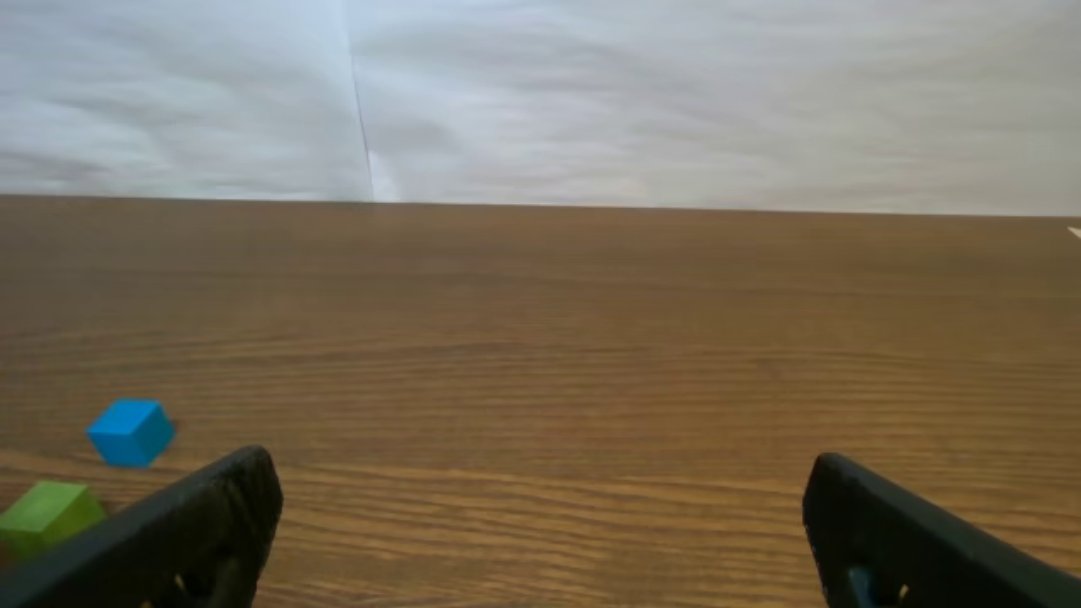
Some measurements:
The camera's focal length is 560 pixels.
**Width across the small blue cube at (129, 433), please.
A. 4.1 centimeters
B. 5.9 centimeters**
A.

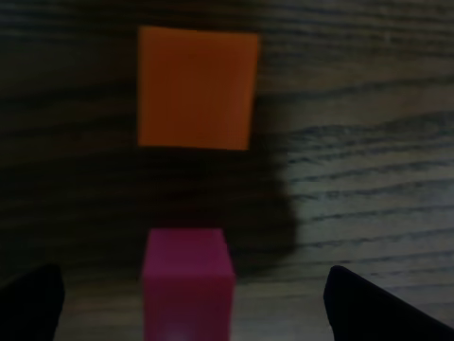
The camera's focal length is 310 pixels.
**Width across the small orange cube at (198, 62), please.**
2.5 centimeters

